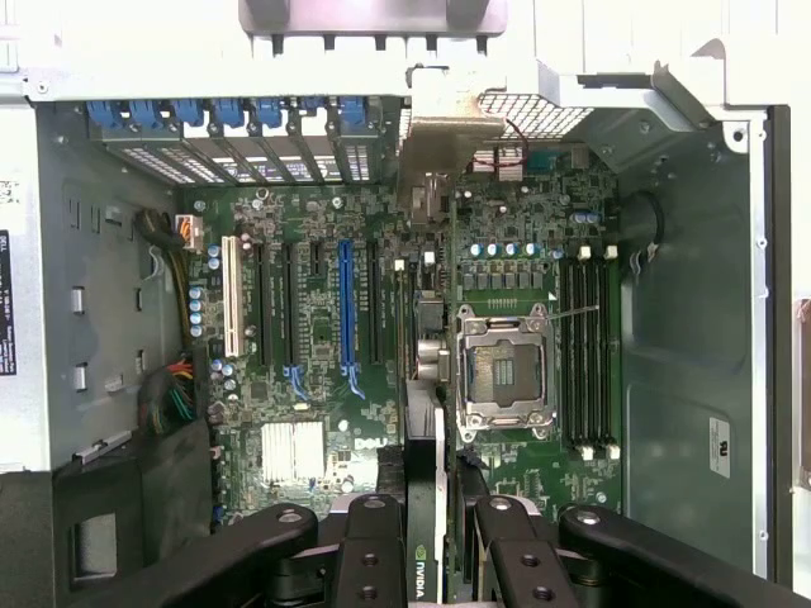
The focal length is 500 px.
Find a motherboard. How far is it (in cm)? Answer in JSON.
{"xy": [327, 303], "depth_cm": 36.7}
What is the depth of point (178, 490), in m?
0.293
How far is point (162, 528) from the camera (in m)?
0.272
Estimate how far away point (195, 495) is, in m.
0.318
